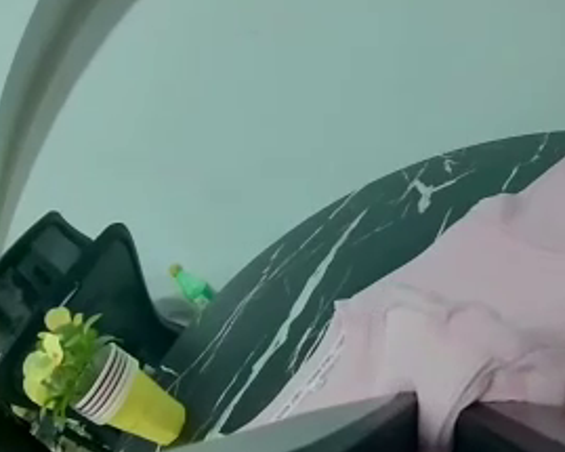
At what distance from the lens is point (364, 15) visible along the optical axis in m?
0.578

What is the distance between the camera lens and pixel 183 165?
41.32 inches

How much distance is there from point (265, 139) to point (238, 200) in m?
0.250

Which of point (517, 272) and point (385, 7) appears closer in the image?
point (517, 272)

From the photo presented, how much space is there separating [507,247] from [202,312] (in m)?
0.447

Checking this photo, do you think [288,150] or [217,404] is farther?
[288,150]

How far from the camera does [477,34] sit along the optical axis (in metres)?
0.489

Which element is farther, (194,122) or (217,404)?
(194,122)

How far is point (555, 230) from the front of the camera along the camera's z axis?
0.597 ft

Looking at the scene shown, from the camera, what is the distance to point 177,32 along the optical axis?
0.788 meters

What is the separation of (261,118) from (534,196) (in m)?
0.715

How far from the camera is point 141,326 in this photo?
1.018m

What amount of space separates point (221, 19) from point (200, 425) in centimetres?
78.5

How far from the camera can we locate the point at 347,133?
2.480ft

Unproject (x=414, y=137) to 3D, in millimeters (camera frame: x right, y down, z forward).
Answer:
(293, -212, 683)

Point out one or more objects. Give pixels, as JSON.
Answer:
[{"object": "yellow cup", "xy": [127, 389]}]

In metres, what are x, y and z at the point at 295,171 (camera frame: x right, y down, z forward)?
(0.031, -0.149, 0.893)

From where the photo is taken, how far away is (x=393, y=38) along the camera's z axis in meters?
0.577
